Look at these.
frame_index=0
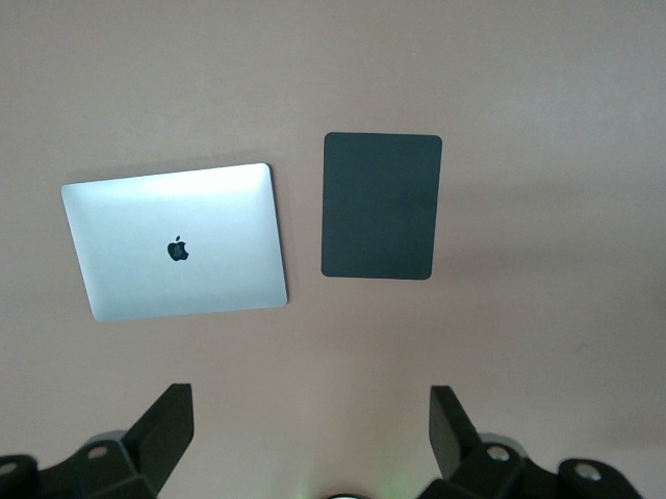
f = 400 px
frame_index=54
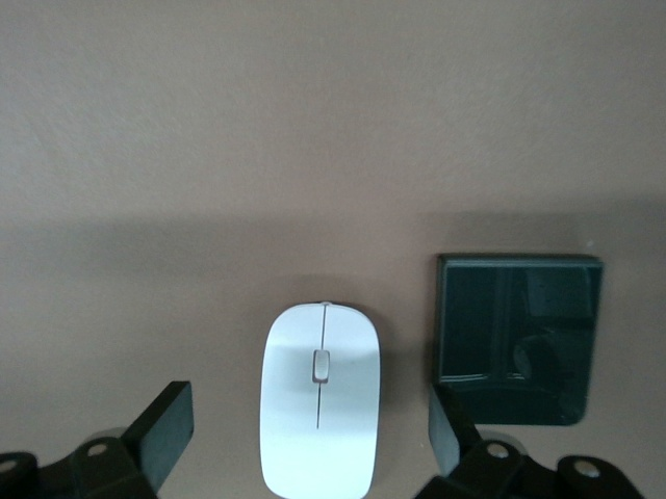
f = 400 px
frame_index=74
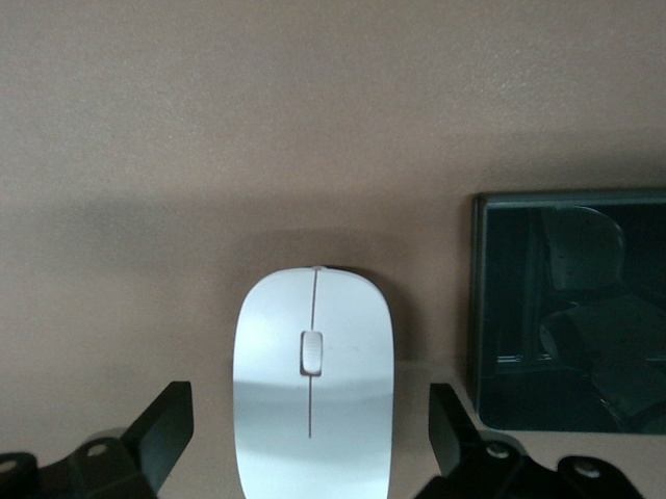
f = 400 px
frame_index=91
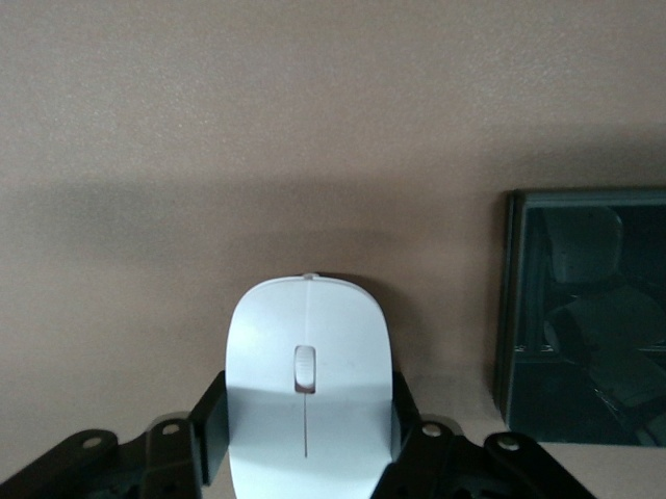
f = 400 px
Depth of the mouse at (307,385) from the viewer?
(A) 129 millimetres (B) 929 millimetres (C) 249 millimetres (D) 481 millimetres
A

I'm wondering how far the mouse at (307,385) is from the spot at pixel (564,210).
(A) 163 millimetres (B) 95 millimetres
B

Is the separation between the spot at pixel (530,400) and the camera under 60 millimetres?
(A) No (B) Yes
A

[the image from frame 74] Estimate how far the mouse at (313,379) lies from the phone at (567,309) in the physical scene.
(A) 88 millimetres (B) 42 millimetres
A

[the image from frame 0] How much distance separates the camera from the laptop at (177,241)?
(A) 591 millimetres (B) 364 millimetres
A

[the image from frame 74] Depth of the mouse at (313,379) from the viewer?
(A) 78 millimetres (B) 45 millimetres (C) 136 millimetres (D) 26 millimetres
C

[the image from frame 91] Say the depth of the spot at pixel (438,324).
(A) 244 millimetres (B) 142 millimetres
B

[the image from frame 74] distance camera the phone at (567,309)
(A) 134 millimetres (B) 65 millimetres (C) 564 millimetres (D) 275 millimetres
A

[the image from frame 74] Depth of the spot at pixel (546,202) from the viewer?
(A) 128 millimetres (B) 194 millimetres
A

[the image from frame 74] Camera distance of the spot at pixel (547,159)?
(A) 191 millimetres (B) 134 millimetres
B

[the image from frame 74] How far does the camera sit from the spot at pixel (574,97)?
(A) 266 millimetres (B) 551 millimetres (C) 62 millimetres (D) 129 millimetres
D

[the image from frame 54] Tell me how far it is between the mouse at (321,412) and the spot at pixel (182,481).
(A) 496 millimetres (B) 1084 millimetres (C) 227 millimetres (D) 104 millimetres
D

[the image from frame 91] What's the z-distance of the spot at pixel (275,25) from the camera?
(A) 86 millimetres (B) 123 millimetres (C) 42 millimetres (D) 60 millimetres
B

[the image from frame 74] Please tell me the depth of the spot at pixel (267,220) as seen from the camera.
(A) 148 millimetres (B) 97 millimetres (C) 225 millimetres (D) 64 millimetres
A

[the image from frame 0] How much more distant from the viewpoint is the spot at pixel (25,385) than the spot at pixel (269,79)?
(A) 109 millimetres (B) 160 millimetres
A

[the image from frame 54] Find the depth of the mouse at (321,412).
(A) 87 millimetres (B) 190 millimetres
B

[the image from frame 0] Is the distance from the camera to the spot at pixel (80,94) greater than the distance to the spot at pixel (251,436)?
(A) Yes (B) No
B

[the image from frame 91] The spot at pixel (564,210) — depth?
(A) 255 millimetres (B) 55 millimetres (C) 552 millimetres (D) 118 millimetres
D

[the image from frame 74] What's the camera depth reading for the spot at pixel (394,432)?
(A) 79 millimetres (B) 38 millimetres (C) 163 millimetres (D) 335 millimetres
C

